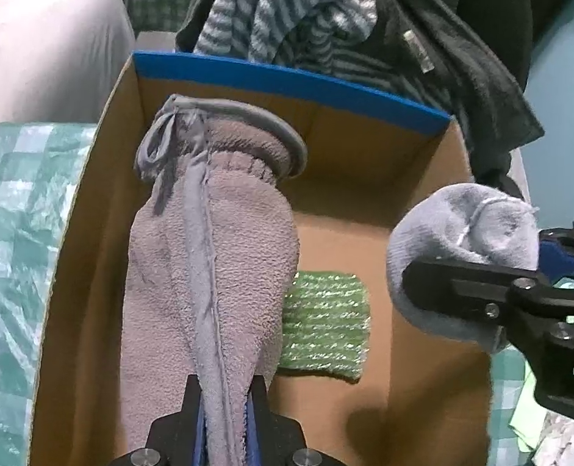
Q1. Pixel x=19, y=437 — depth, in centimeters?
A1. 18.6 centimeters

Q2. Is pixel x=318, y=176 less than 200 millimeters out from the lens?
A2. nope

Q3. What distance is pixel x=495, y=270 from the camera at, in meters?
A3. 0.103 meters

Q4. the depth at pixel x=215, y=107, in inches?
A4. 5.8 inches

